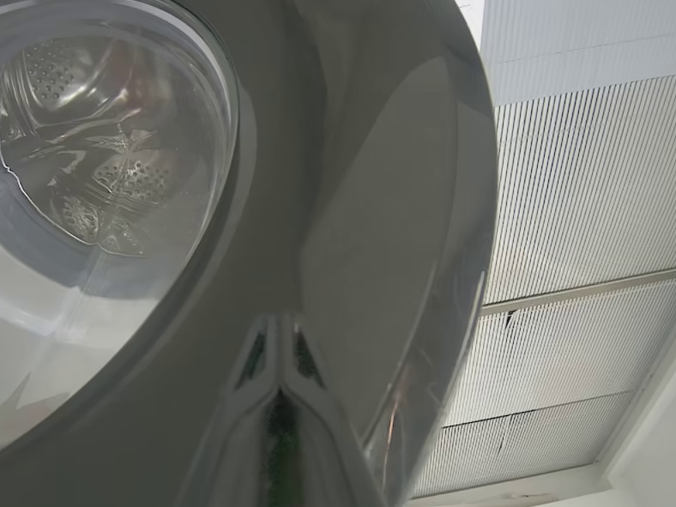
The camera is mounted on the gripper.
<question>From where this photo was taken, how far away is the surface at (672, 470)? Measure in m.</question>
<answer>2.39 m</answer>
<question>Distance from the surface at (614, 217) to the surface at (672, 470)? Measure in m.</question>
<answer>1.55 m</answer>
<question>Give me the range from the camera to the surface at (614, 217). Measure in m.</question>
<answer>1.99 m</answer>
